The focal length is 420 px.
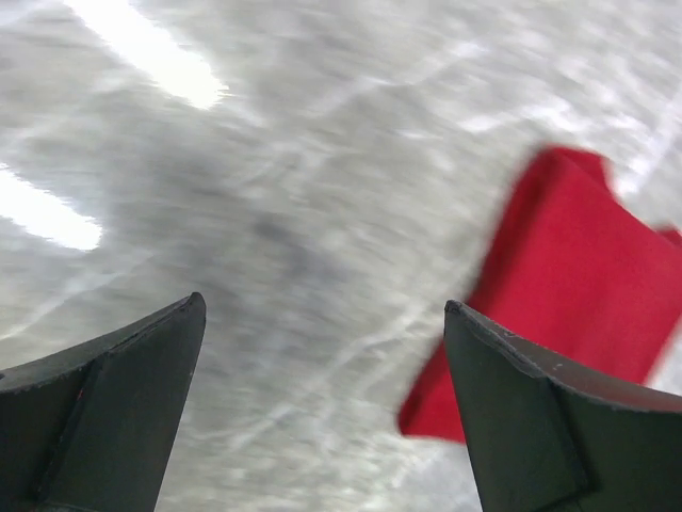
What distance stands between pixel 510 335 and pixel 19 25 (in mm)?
211

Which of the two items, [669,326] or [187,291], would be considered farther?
[669,326]

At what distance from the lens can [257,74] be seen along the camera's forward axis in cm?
20.2

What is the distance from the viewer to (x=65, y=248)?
0.628 feet

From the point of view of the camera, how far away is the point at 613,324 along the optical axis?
1.096 feet

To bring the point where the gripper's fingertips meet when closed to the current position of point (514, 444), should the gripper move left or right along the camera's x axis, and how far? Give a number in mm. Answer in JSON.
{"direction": "right", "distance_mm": 44}

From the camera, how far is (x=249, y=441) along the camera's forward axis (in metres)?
0.26

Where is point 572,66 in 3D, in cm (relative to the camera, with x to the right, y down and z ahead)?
(15.5, -12.8, 27.5)

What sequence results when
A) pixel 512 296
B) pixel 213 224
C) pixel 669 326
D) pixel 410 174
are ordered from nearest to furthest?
pixel 213 224 < pixel 410 174 < pixel 512 296 < pixel 669 326

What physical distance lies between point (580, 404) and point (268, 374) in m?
0.21

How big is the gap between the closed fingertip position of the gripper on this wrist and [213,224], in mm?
95

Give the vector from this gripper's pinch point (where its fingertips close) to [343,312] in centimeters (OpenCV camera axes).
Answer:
(0.9, 1.5, 11.1)

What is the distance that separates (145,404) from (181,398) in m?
0.03

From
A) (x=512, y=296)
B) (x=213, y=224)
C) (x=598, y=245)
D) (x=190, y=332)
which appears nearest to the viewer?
(x=190, y=332)

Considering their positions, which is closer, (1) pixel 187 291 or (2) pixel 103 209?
(2) pixel 103 209

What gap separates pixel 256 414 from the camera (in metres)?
0.26

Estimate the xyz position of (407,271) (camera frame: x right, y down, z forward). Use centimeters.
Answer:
(4.4, 0.8, 27.1)

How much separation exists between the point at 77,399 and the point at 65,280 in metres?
0.14

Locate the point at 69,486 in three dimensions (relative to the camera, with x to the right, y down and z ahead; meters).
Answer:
(-0.051, 0.043, 0.078)

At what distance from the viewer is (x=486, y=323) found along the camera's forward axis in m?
0.12

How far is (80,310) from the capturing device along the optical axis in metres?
0.20

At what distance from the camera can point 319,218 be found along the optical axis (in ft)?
0.77

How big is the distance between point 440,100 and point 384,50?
46 millimetres

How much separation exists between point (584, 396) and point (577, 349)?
29.9 cm

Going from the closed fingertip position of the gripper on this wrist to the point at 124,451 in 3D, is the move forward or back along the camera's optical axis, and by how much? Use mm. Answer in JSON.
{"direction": "back", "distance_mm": 54}

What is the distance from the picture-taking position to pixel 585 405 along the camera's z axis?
64 mm

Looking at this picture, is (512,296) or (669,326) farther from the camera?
(669,326)
